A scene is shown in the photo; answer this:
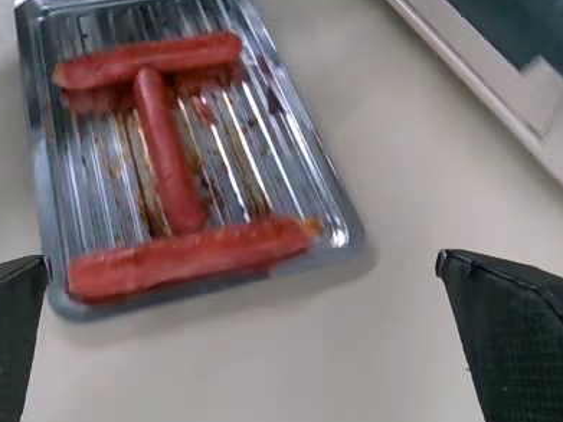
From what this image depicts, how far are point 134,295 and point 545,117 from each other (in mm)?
197

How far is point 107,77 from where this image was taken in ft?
0.952

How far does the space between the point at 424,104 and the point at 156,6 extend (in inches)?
6.75

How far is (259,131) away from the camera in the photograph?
0.294 metres

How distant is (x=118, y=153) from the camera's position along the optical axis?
0.906ft

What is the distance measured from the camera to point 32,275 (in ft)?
0.301

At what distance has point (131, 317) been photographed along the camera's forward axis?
0.767ft

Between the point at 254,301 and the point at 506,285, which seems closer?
the point at 506,285

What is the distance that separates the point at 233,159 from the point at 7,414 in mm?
213

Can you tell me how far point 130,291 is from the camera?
0.225 metres

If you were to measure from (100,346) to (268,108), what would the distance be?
0.151 meters

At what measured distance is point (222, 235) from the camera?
238 mm

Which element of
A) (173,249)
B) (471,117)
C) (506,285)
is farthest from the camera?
(471,117)

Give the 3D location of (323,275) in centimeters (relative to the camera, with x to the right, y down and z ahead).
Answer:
(1.8, 2.9, 25.6)

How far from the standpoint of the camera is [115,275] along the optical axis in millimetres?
221

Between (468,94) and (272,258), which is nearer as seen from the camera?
(272,258)

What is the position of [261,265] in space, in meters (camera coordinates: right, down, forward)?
(-0.009, 0.024, 0.245)

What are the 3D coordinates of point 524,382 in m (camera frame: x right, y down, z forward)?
(0.033, 0.023, 0.079)

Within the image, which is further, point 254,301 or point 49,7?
point 49,7

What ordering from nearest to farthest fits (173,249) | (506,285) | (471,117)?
(506,285) → (173,249) → (471,117)

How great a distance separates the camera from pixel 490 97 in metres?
0.289

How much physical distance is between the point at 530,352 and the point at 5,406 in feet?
0.236
